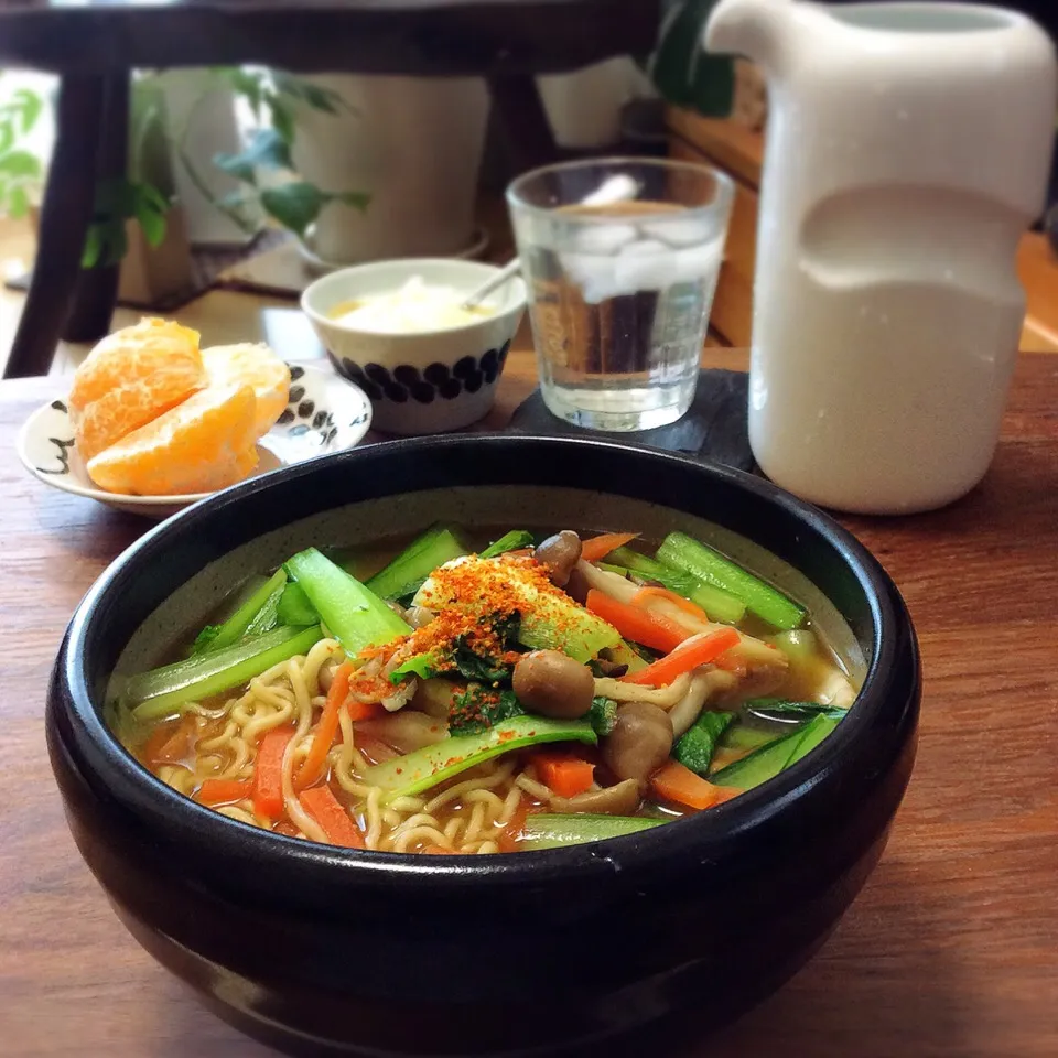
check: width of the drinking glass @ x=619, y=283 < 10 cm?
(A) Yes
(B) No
(A) Yes
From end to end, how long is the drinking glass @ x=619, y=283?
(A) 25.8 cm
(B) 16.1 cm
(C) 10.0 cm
(C) 10.0 cm
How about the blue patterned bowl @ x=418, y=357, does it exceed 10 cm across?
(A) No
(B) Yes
(A) No
